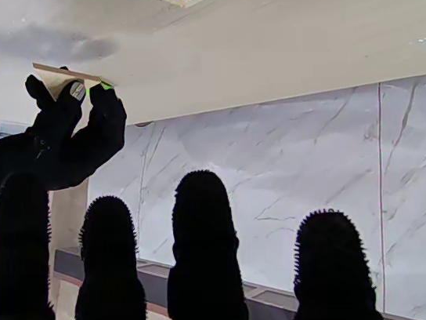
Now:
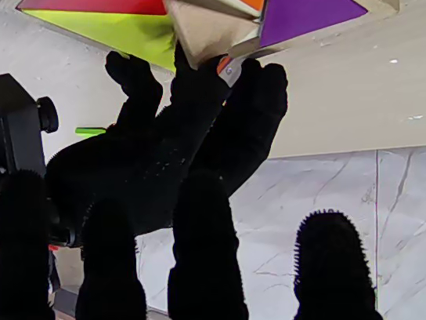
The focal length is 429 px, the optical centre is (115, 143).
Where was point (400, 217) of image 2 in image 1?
[404, 151]
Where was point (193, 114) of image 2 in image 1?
moved
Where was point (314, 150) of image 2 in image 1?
[315, 88]
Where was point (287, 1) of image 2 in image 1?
out of view
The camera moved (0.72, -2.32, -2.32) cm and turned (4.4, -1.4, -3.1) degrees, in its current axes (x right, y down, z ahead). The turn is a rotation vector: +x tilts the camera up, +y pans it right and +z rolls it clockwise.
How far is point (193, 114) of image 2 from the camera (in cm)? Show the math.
Match in image 1: it moved, so can't triangulate
Depth by eye ≈ 21.5 cm
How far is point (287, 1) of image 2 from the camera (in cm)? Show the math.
Match in image 1: out of view, so can't triangulate
Depth by eye ≈ 21.5 cm
